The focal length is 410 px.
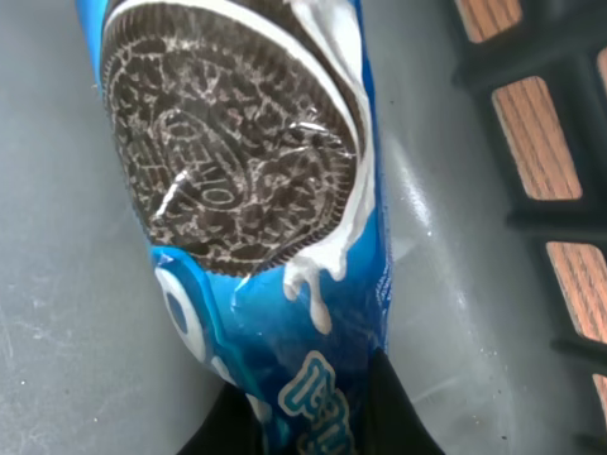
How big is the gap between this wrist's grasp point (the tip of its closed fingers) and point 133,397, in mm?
41

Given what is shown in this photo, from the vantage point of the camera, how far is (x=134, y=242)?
0.097 m

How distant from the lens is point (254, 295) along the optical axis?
60 millimetres

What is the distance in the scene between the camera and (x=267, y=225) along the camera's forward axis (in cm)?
6.0

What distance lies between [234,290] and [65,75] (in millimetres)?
67

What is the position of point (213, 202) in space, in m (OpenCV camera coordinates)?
(-0.013, -0.004, 0.059)

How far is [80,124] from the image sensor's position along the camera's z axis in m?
0.092

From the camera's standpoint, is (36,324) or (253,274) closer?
(253,274)

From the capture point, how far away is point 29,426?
93 millimetres

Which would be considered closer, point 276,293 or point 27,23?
point 276,293

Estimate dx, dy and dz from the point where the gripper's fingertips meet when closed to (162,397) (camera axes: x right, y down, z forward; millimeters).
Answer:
(-34, 7, 3)

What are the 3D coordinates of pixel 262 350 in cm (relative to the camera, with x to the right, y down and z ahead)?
(-0.6, 1.8, 6.1)

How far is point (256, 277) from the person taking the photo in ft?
0.198

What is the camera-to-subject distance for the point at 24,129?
89mm

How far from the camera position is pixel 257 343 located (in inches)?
2.39

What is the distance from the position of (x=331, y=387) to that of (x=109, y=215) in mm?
64

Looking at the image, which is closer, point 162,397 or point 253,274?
point 253,274

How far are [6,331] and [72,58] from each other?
6.3 centimetres

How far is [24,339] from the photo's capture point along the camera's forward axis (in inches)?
3.63

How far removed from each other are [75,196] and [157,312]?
0.107 feet

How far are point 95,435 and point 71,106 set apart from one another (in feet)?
0.249

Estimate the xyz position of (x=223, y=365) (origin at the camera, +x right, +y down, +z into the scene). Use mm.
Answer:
(-12, 21, 62)

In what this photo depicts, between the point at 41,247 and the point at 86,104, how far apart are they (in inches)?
1.32
